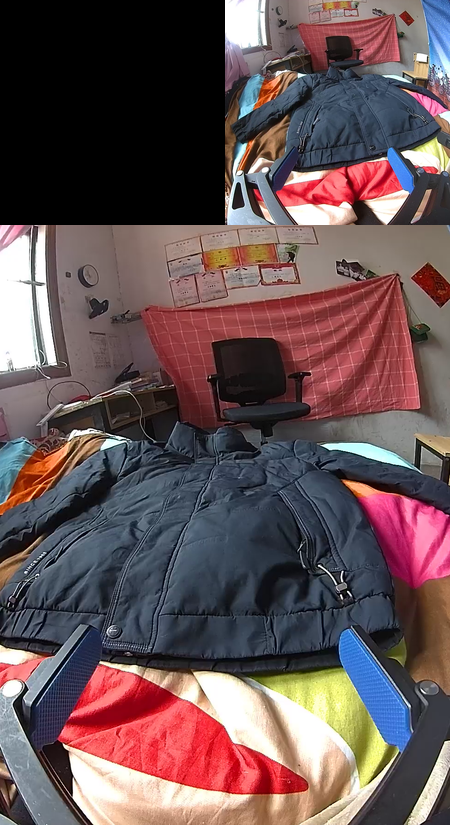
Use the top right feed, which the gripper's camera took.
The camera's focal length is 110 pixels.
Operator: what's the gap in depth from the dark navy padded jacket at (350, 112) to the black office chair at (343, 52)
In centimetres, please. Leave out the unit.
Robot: 132.4
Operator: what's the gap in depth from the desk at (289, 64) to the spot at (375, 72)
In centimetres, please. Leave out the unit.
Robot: 104.5
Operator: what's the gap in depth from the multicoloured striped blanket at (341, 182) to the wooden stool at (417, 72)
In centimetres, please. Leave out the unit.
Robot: 98.3
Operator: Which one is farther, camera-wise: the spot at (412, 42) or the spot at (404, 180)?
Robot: spot at (412, 42)
